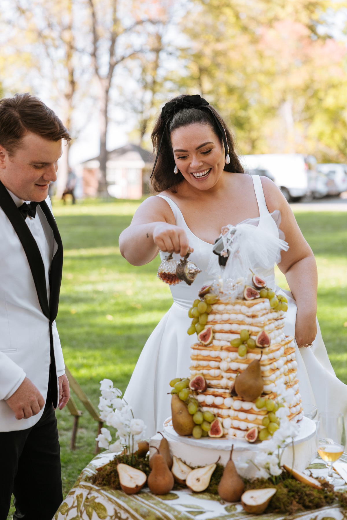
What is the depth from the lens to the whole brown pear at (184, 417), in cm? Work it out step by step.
Opposite edges: (173, 394), (187, 435)
True span across the line of sight ≈ 15.2 cm
Span in the image = √((187 − 173)² + (435 − 394)²) = 43 px
Focal length ≈ 550 px
Depth = focal length × true span ÷ span in the image = 550 × 15.2 ÷ 43 = 194.4 cm
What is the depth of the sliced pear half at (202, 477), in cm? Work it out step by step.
Opposite edges: (211, 463), (199, 491)
True span across the line of sight ≈ 10.1 cm
Span in the image = √((211 − 199)² + (491 − 463)²) = 30 px
Depth = focal length × true span ÷ span in the image = 550 × 10.1 ÷ 30 = 185.2 cm
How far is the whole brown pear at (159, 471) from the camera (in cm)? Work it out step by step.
Opposite edges: (151, 457), (168, 492)
True span across the line of sight ≈ 12.9 cm
Span in the image = √((168 − 151)² + (492 − 457)²) = 39 px
Depth = focal length × true span ÷ span in the image = 550 × 12.9 ÷ 39 = 181.9 cm
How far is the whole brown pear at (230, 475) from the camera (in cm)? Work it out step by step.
Opposite edges: (233, 445), (218, 491)
True span across the line of sight ≈ 15.5 cm
Span in the image = √((233 − 218)² + (491 − 445)²) = 48 px
Depth = focal length × true span ÷ span in the image = 550 × 15.5 ÷ 48 = 177.6 cm
